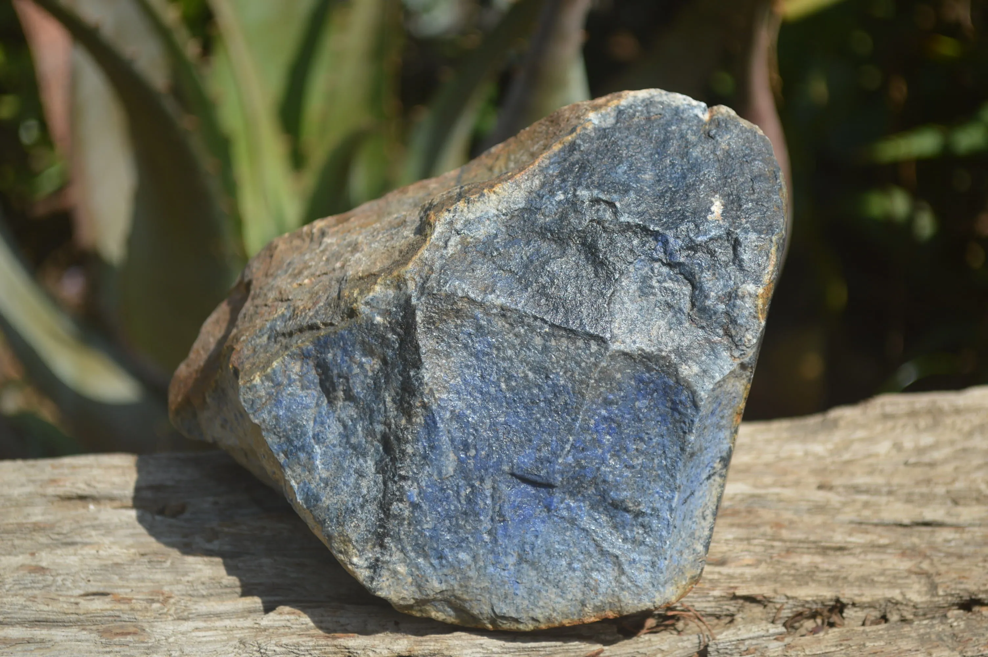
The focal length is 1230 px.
**Question:** Does a 2 inches opening suffice to grasp the dumortierite specimen seen at (511, 367) across its width?
**Answer:** no

